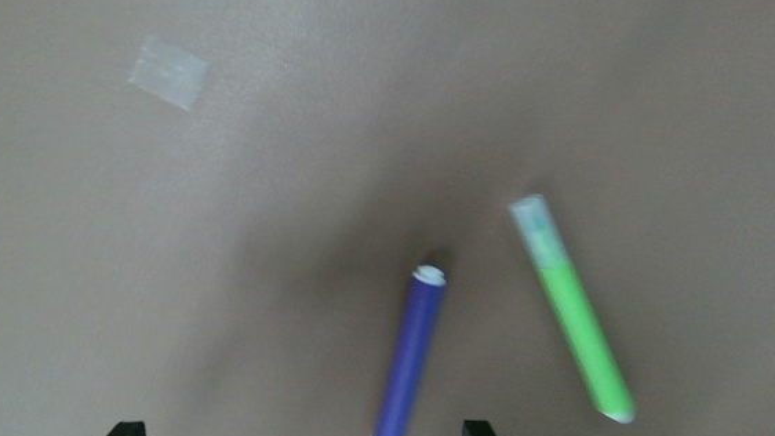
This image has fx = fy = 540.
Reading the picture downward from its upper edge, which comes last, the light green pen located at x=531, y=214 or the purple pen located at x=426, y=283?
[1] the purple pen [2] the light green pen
[1]
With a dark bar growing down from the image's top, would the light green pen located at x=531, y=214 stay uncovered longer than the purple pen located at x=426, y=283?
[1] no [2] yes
[1]
